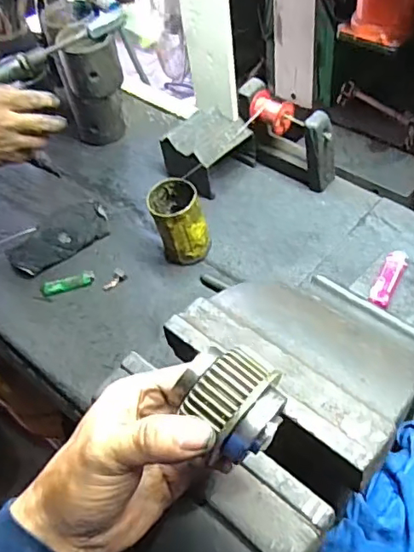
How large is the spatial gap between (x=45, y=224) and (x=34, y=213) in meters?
0.036

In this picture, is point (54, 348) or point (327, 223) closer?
point (54, 348)

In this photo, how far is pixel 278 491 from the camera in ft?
1.116

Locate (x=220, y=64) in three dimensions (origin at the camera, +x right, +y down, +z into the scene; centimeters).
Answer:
(3.1, -44.7, 117.1)

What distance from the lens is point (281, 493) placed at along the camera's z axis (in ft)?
1.115

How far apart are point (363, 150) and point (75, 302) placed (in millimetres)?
760

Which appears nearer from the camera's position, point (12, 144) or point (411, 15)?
point (12, 144)

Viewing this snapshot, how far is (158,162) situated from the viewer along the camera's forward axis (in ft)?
3.396

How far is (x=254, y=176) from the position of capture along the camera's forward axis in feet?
3.203

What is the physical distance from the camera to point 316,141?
0.840 meters

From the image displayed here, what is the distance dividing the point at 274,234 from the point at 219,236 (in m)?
0.092

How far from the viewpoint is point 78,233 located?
910 millimetres

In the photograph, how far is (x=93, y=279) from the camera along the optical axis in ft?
2.830

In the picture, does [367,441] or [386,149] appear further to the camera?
[386,149]

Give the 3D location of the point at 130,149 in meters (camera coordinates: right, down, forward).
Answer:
(-0.143, -0.240, 1.058)

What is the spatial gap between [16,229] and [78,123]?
0.805ft

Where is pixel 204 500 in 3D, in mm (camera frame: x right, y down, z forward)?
(-1, 153, 354)

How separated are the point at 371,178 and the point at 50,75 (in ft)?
2.325

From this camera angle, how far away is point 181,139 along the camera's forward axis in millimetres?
938

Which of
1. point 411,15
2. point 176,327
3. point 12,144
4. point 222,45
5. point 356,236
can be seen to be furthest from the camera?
point 222,45

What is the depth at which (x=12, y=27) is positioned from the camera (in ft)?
3.379

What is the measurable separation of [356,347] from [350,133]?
98.4cm

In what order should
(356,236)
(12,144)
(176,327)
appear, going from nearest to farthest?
(176,327)
(12,144)
(356,236)
